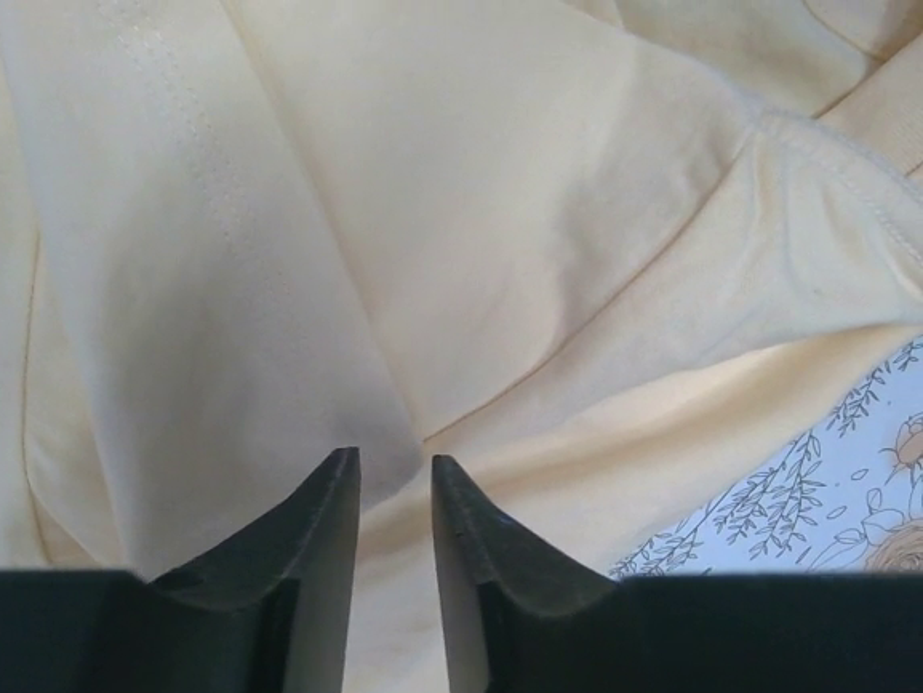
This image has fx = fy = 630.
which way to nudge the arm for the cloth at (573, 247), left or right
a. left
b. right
b. right
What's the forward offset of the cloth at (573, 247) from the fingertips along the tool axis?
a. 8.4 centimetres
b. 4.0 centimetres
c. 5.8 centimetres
b. 4.0 centimetres
